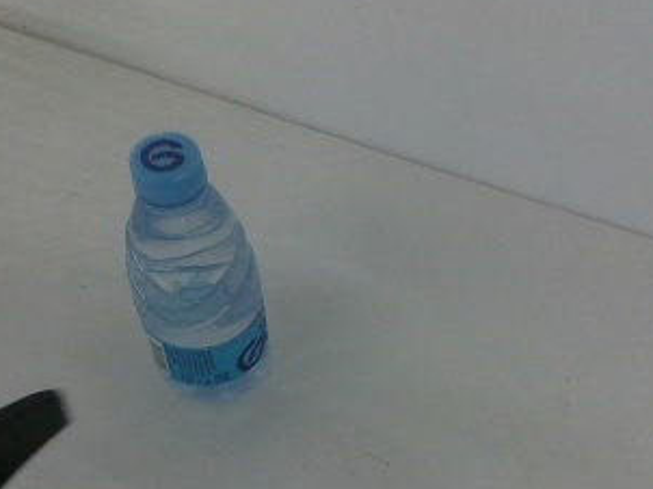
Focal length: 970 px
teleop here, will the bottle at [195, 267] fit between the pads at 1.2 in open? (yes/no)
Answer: No
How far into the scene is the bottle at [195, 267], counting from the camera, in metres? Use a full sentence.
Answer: The bottle at [195, 267] lies at roughly 0.462 m from the camera.
